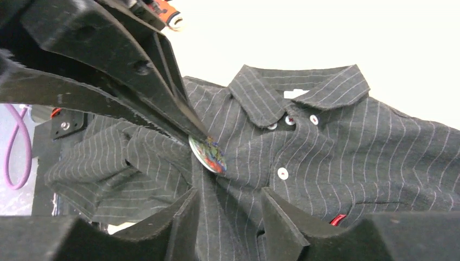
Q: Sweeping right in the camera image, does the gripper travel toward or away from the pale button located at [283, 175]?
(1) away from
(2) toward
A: 2
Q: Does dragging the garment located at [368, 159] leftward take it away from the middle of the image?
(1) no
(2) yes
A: 1
